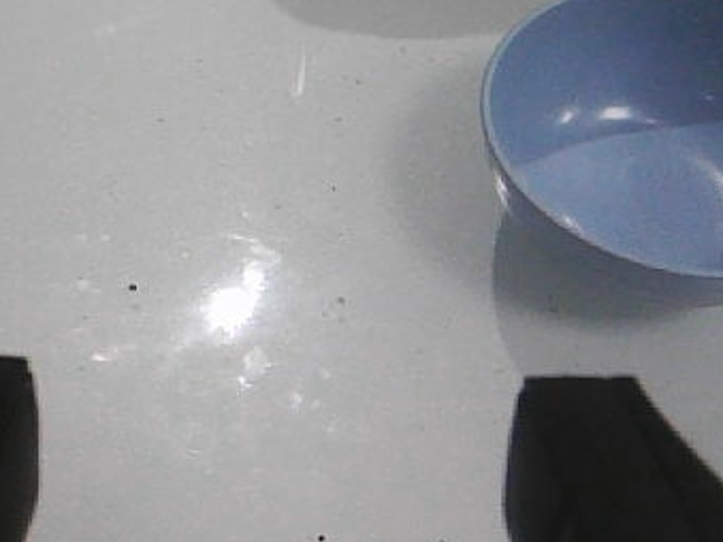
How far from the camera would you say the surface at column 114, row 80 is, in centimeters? 44.4 cm
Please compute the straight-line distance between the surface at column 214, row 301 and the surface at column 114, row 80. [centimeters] 12.2 cm
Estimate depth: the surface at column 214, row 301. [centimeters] 38.5 cm
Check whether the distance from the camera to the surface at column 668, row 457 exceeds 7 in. No
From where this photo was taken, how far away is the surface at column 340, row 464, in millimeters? 353 mm
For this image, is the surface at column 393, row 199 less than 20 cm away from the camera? No
